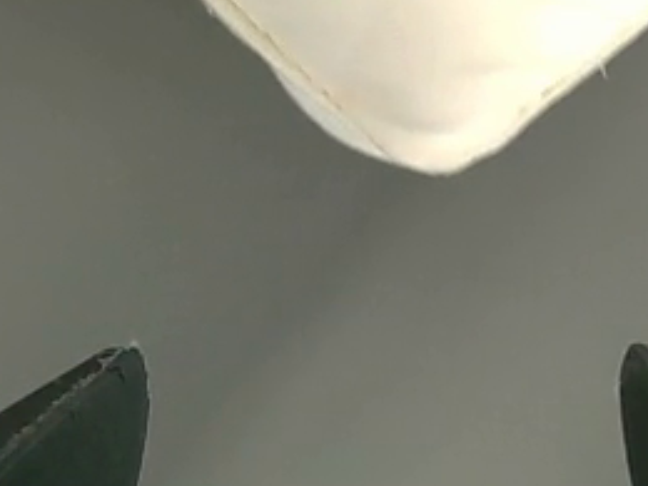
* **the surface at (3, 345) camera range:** 24.7 cm
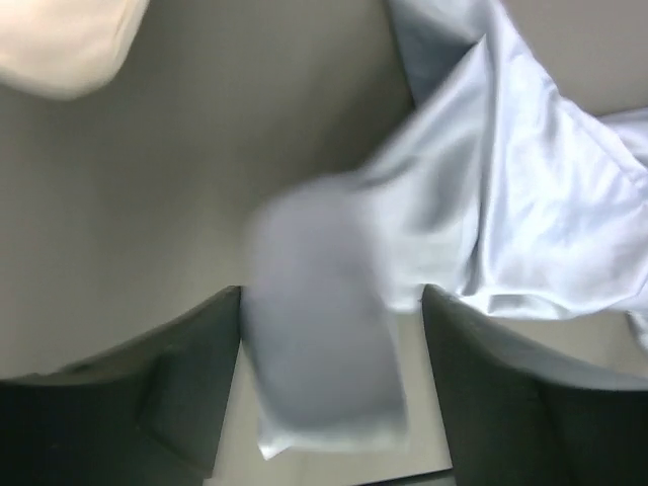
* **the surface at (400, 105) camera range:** 27.4 cm
